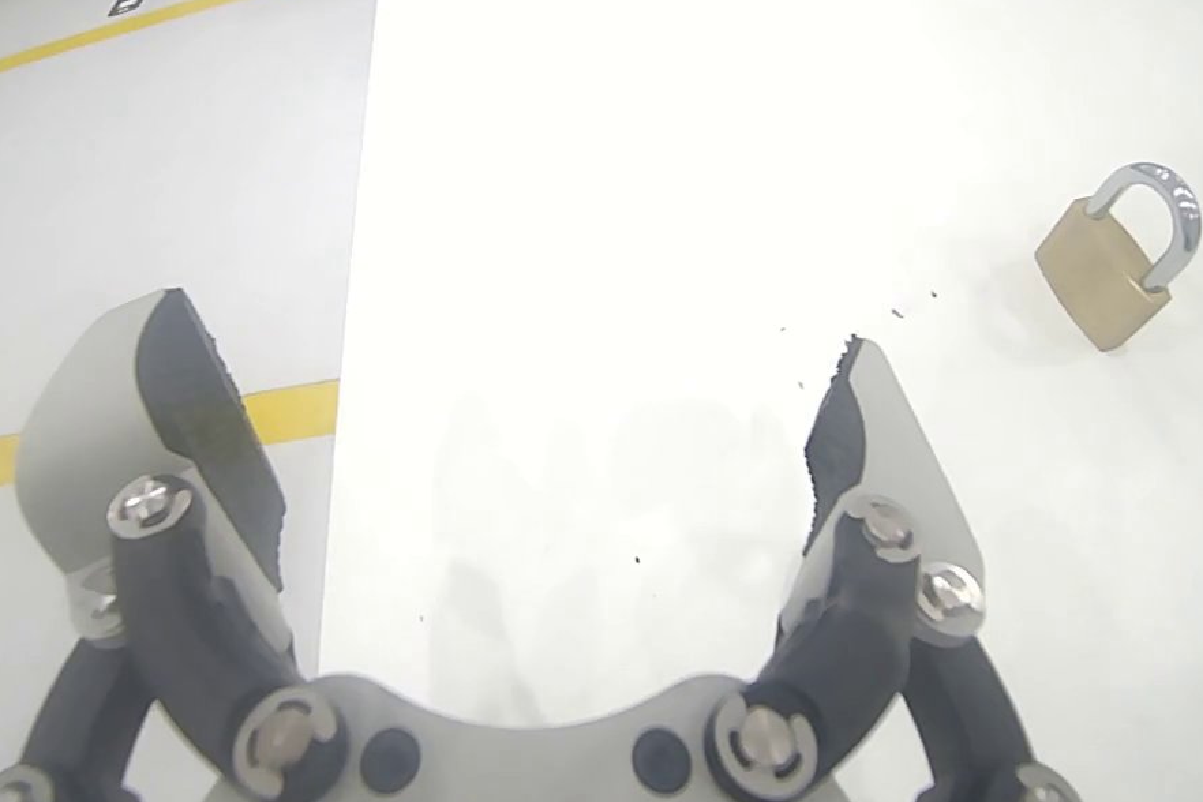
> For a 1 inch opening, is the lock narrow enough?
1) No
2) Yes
1) No
